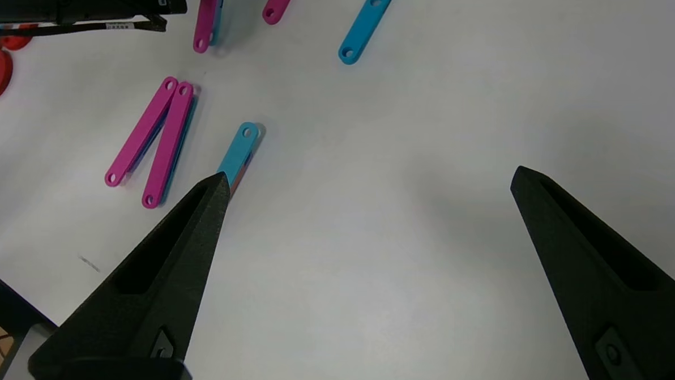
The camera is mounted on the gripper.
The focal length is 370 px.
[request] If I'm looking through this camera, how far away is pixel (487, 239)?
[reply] Roughly 10.5 in.
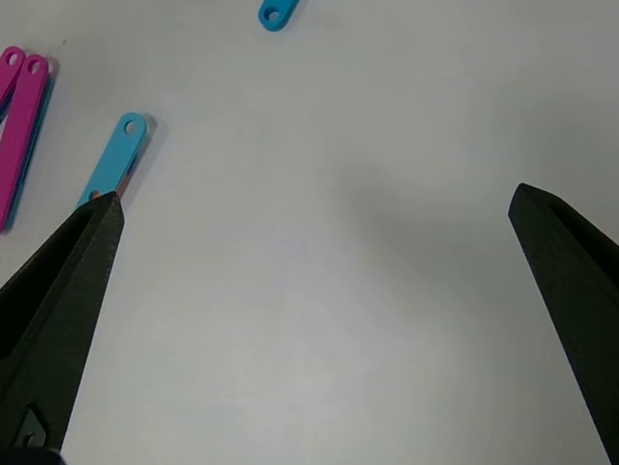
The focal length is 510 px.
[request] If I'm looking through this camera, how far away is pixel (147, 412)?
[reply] Roughly 11.9 in.
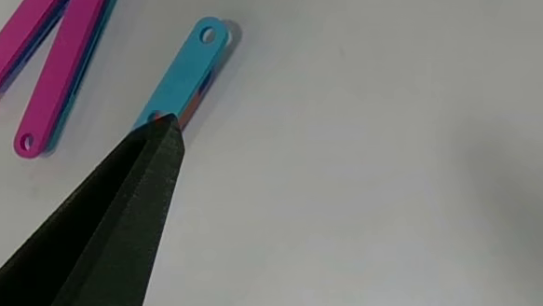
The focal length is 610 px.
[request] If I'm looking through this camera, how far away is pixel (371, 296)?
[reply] Roughly 10.4 in.
